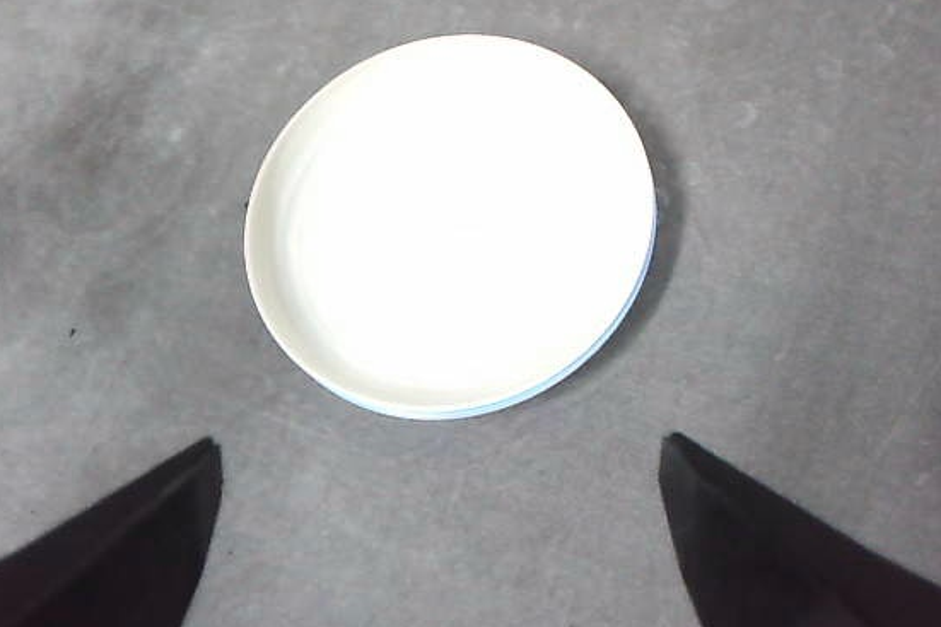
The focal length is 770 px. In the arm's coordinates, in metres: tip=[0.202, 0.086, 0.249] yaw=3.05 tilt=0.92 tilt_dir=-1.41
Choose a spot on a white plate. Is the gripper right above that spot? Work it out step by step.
White plate: at (448, 222)
Going straight down, the gripper lands at: (610, 609)
Gap right in the image ≈ -0.063 m
Gap up in the image ≈ 0.185 m
Image right, in the arm's axes = (cos(yaw), sin(yaw)) = (cos(3.05), sin(3.05)) = (-0.996, 0.091)
Image up, in the arm's axes = (-sin(yaw), cos(yaw)) = (-0.091, -0.996)
Move = gap right × image right + gap up × image up = -0.063 × (-0.996, 0.091) + 0.185 × (-0.091, -0.996) = (0.046, -0.190) m
Target = tip + move = (0.202, 0.086) + (0.046, -0.190) = (0.248, -0.104) m
Distance to move = √(0.046² + (-0.190)²) = 0.195 m
Lined up (within 0.02 m)? 0.195 ≥ 0.02, so no
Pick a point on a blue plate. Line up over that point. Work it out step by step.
Blue plate: at (637, 270)
Going straight down, the gripper lands at: (610, 609)
Gap right in the image ≈ 0.029 m
Gap up in the image ≈ 0.137 m
Image right, in the arm's axes = (cos(yaw), sin(yaw)) = (cos(3.05), sin(3.05)) = (-0.996, 0.091)
Image up, in the arm's axes = (-sin(yaw), cos(yaw)) = (-0.091, -0.996)
Move = gap right × image right + gap up × image up = 0.029 × (-0.996, 0.091) + 0.137 × (-0.091, -0.996) = (-0.041, -0.134) m
Target = tip + move = (0.202, 0.086) + (-0.041, -0.134) = (0.161, -0.048) m
Distance to move = √((-0.041)² + (-0.134)²) = 0.140 m
Lined up to begin with (within 0.02 m)? 0.140 ≥ 0.02, so no
